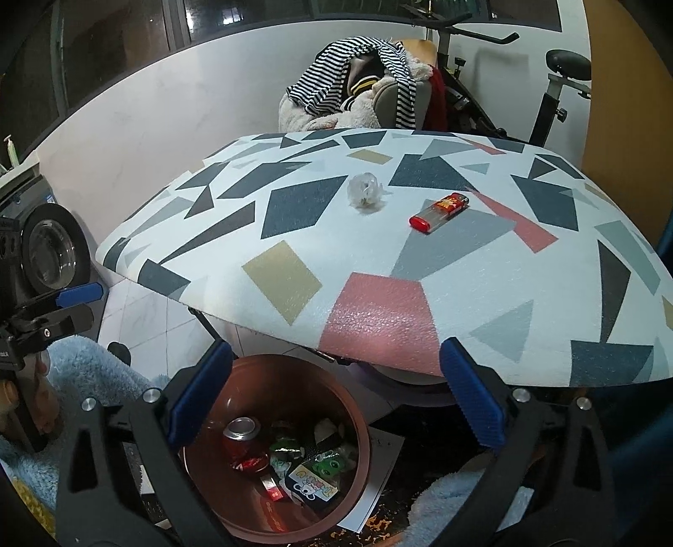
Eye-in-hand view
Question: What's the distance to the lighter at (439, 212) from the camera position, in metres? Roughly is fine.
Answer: approx. 0.24 metres

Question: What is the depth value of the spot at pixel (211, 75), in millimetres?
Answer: approx. 820 millimetres

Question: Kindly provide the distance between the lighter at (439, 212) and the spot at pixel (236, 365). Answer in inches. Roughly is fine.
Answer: approx. 13 inches

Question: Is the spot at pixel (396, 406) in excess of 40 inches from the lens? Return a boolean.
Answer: false

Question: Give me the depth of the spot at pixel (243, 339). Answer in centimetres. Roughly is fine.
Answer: approx. 78 centimetres

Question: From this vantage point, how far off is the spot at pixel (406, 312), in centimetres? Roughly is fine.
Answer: approx. 17 centimetres

